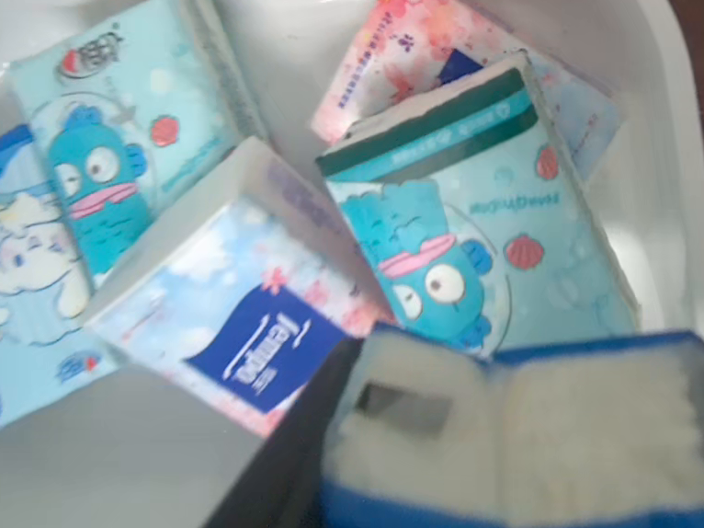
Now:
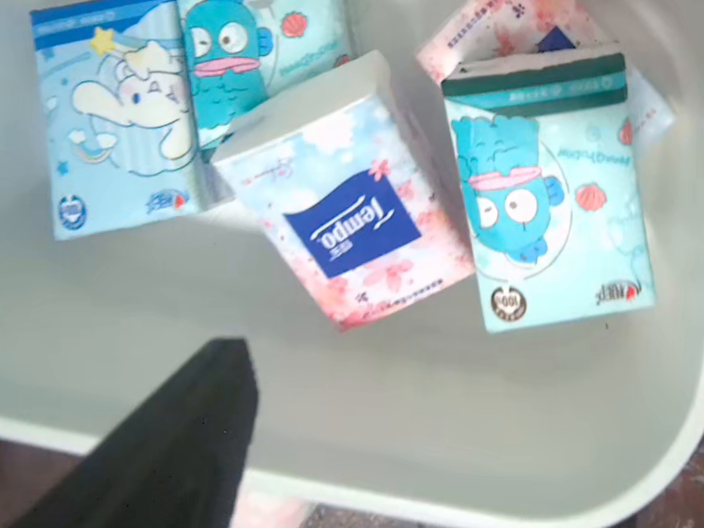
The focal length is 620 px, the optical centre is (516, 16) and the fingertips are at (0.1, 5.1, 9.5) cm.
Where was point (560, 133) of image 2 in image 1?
[465, 187]
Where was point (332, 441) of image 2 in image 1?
out of view
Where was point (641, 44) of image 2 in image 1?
[567, 38]
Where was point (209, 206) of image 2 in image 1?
[129, 357]
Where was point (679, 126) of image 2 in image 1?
[632, 124]
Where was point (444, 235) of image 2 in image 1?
[380, 331]
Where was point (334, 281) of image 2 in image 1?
[270, 415]
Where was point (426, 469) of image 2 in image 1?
out of view
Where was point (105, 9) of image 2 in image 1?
out of view
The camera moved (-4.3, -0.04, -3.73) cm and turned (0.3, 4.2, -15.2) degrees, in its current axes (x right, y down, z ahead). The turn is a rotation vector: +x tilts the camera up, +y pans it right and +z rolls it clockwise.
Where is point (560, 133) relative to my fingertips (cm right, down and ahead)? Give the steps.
Same point in image 1: (465, 187)
Lens distortion: small
Corrected for the turn = (465, 187) rotated by (-0.3, -4.2, 15.2) degrees = (375, 167)
Disparity in x = 375 - 560 = -185 px
Pixels from centre = 375 - 516 = -141 px
Depth = (focal length · move right - pixels from centre · move ahead) / disparity = (620 · (-4.3) - (-141) · (-3.73)) / (-185) = (-2666 - 525.93) / (-185) = -3191.93 / (-185) = 17.3 cm
Right of the camera ≈ 1.2 cm
Down from the camera ≈ 3.1 cm
From the fingertips = (right, down, depth) - fingertips = (1.2, 3.1, 17.3) - (0.1, 5.1, 9.5) = (1.1, -2.0, 7.8) cm
Would closing now pinch that exact spot? no
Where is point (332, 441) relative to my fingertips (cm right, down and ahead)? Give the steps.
Same point in image 1: out of view, so can't triangulate
Depth ≈ 17.7 cm
Right of the camera ≈ -5.3 cm
Down from the camera ≈ 11.3 cm
From the fingertips = (right, down, depth) - fingertips = (-5.3, 11.3, 17.7) - (0.1, 5.1, 9.5) = (-5.4, 6.2, 8.2) cm
Would closing now pinch that exact spot? no
